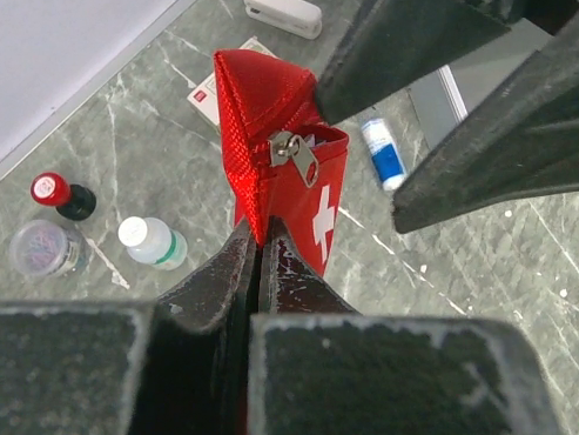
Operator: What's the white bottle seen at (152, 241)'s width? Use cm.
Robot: It measures about 5 cm.
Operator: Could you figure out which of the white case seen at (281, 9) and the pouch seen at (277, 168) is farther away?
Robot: the white case
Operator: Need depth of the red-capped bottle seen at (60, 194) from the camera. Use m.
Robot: It's 0.49 m away.
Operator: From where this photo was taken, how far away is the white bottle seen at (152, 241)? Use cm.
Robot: Roughly 44 cm from the viewpoint.
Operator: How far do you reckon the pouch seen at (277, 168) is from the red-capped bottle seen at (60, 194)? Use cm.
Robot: About 43 cm.
